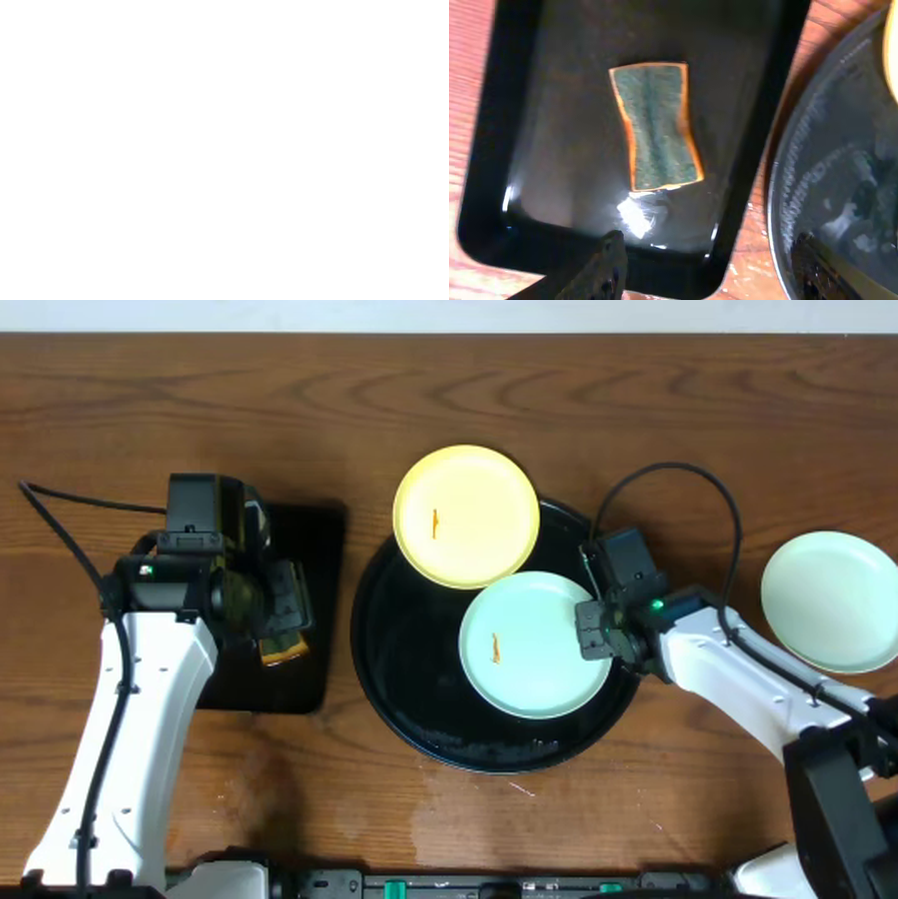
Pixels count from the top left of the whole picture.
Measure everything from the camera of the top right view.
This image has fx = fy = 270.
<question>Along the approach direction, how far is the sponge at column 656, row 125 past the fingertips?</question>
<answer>Approx. 10.7 centimeters</answer>
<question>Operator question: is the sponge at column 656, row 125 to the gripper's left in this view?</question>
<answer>Yes</answer>
